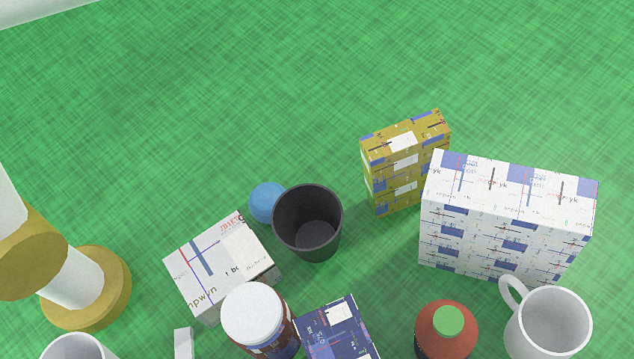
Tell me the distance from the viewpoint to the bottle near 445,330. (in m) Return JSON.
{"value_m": 0.588}
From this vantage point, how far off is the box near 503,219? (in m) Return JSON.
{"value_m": 0.571}
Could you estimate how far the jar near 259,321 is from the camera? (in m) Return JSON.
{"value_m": 0.624}
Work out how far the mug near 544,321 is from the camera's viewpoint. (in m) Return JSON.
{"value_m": 0.710}
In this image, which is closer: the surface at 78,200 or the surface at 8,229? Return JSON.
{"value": "surface at 8,229"}
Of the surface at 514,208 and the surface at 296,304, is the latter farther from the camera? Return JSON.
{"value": true}
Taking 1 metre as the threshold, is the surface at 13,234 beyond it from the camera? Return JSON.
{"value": false}
